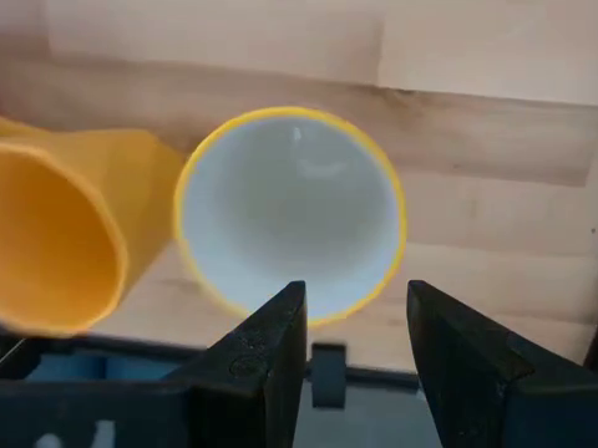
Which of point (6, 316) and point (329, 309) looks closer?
point (329, 309)

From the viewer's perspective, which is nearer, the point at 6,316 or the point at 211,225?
the point at 211,225

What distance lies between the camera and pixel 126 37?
0.750 ft

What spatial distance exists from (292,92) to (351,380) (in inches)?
7.91

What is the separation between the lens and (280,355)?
0.069 m

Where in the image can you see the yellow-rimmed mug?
[290, 213]

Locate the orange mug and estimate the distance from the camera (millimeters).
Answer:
[29, 237], 193 millimeters

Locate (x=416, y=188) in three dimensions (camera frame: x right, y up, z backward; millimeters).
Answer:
(70, 21, -235)

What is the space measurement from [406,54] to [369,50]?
2.0 centimetres

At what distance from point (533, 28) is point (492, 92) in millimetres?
35

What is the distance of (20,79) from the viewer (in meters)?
0.247

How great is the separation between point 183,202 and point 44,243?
0.099 metres

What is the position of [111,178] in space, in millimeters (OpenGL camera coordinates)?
(-79, 19, -175)

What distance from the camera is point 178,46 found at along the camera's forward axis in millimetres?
226

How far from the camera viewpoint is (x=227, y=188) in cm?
15.5

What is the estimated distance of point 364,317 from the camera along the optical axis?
27.3 cm

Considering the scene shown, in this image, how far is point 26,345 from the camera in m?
0.310

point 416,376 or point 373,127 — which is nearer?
point 373,127

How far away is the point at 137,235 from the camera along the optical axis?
17.6 centimetres
